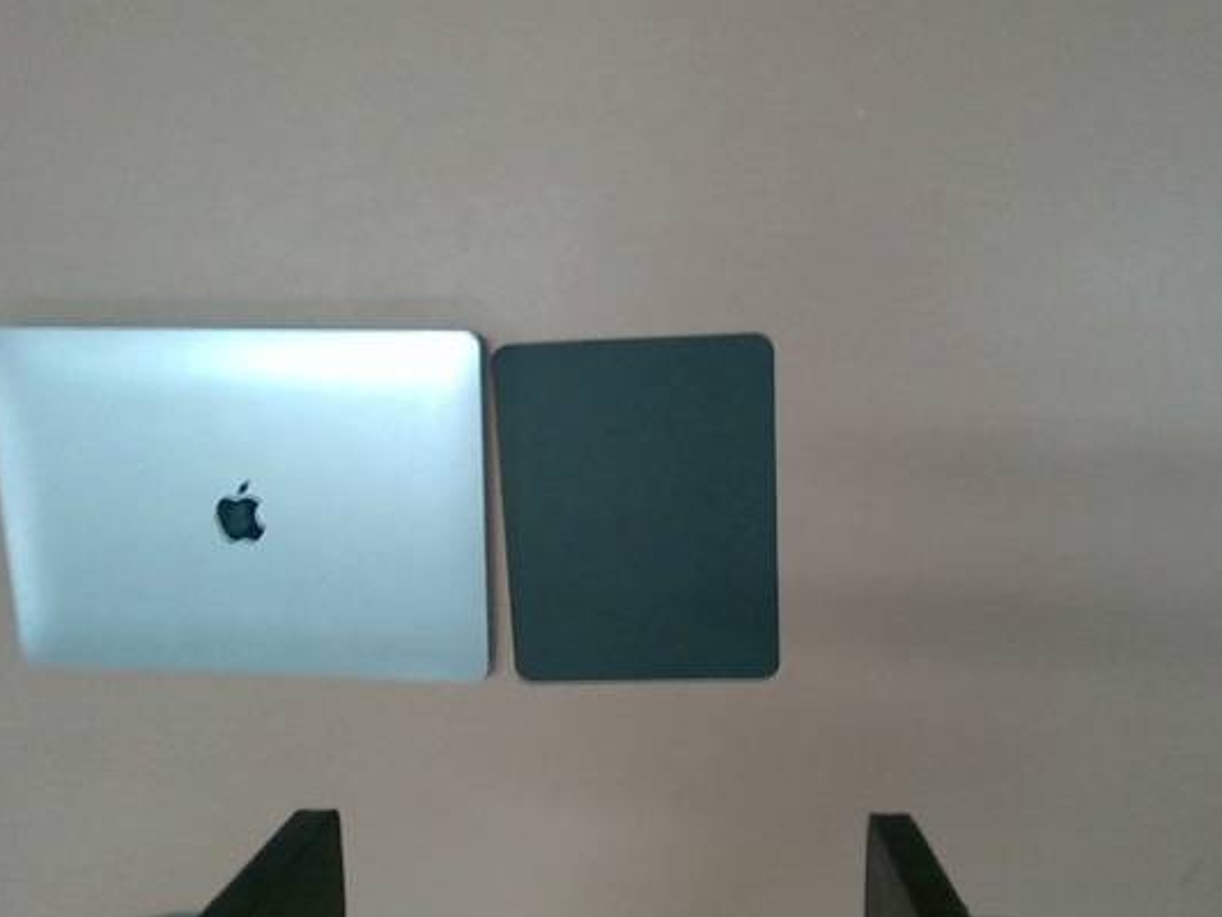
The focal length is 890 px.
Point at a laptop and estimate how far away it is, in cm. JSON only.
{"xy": [230, 502], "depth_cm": 53.6}
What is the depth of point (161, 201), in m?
0.510
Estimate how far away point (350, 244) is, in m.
0.510
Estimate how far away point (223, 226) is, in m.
0.511
